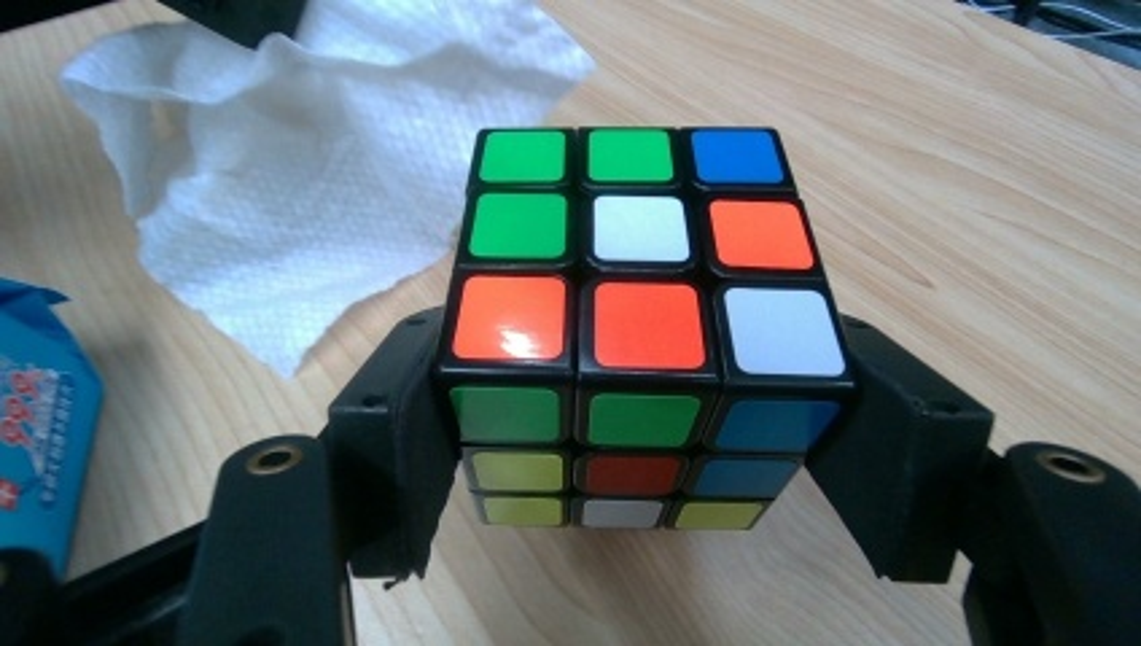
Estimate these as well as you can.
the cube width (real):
4.8 centimetres
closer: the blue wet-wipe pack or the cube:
the cube
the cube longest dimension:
6.9 centimetres
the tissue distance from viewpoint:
19.0 centimetres
